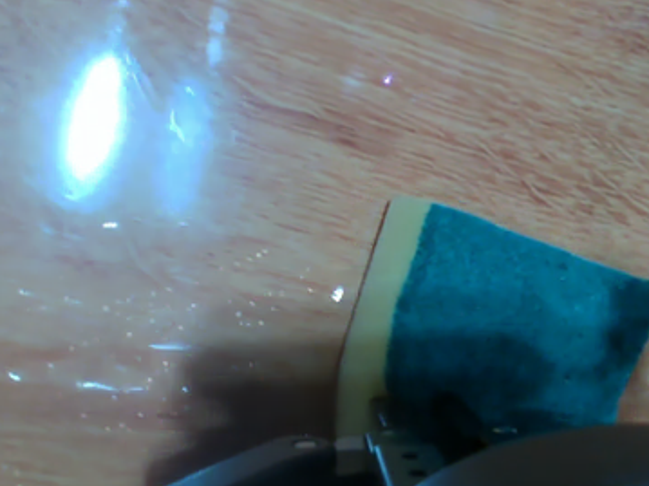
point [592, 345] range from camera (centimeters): 23.3
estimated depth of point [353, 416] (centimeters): 23.0
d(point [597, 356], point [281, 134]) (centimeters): 10.9
